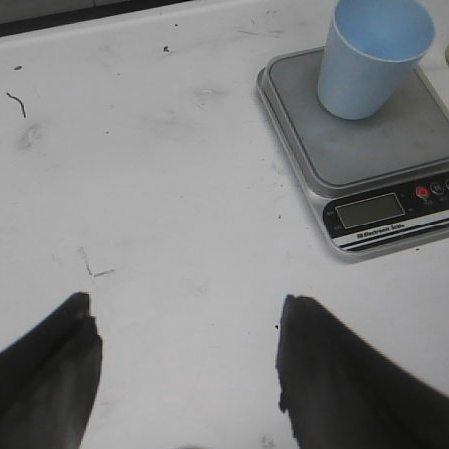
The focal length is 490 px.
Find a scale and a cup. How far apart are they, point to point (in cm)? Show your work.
Scale: pixel (390, 185), depth: about 41.7 cm
Cup: pixel (379, 39), depth: about 40.0 cm
Offset in the image plane: about 11.8 cm
Depth offset = 41.7 - 40.0 = 1.7 cm
Distance = sqrt(offset in the image plane^2 + depth offset^2) = sqrt(11.8^2 + 1.7^2) = 11.9 cm
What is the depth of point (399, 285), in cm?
39.7
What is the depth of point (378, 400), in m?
0.076
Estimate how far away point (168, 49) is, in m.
0.503
